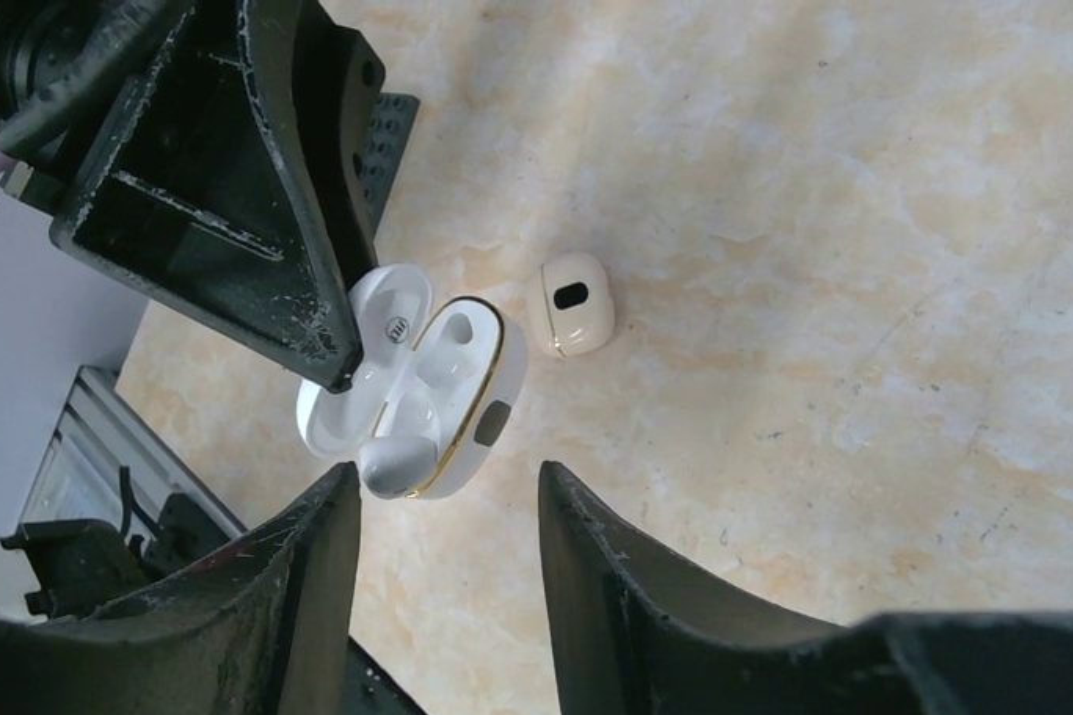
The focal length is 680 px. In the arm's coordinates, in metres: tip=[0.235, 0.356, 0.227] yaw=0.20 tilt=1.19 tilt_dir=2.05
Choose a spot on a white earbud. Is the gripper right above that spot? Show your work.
White earbud: pixel (388, 463)
Spot straight below the gripper: (706, 513)
Offset right in the picture ≈ -0.018 m
Offset up in the picture ≈ 0.004 m
Picture right, in the arm's axes = (cos(yaw), sin(yaw)) = (cos(0.20), sin(0.20)) = (0.980, 0.199)
Picture up, in the arm's axes = (-sin(yaw), cos(yaw)) = (-0.199, 0.980)
Move = offset right × picture right + offset up × picture up = -0.018 × (0.980, 0.199) + 0.004 × (-0.199, 0.980) = (-0.018, 0.000) m
New position = tip + move = (0.235, 0.356) + (-0.018, 0.000) = (0.217, 0.356) m
Length of the move = √((-0.018)² + 0.000²) = 0.018 m
Lined up (within 0.02 m)? 0.018 < 0.02, so yes
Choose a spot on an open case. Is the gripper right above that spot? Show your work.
Open case: pixel (430, 384)
Spot straight below the gripper: (706, 513)
Offset right in the picture ≈ -0.014 m
Offset up in the picture ≈ 0.024 m
Picture right, in the arm's axes = (cos(yaw), sin(yaw)) = (cos(0.20), sin(0.20)) = (0.980, 0.199)
Picture up, in the arm's axes = (-sin(yaw), cos(yaw)) = (-0.199, 0.980)
Move = offset right × picture right + offset up × picture up = -0.014 × (0.980, 0.199) + 0.024 × (-0.199, 0.980) = (-0.018, 0.021) m
New position = tip + move = (0.235, 0.356) + (-0.018, 0.021) = (0.217, 0.377) m
Length of the move = √((-0.018)² + 0.021²) = 0.028 m
Lined up (within 0.02 m)? 0.028 ≥ 0.02, so no
